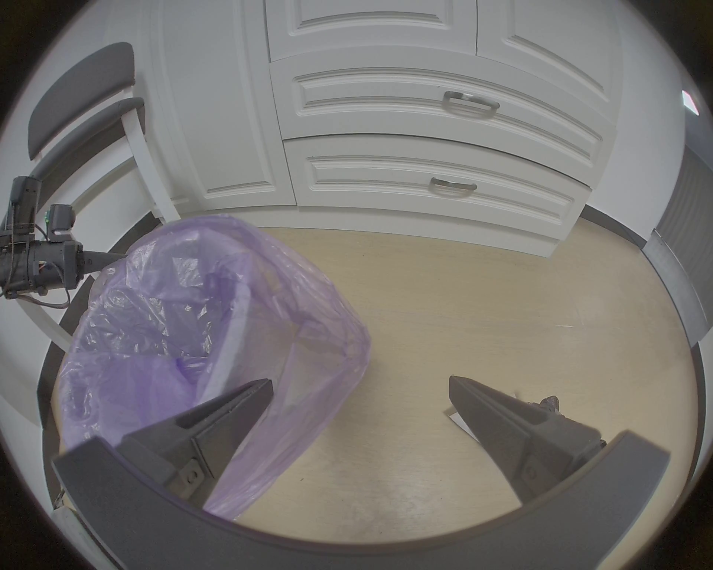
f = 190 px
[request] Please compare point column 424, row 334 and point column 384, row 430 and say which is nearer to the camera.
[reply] Should be point column 384, row 430.
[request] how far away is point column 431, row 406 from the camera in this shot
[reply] Somewhere near 257 mm.
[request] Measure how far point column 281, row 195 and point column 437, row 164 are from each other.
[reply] It comes to 409 mm.
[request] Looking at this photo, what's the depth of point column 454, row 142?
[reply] Roughly 313 mm.
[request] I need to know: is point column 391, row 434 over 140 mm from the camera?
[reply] yes
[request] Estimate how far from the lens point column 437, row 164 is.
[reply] About 362 mm.
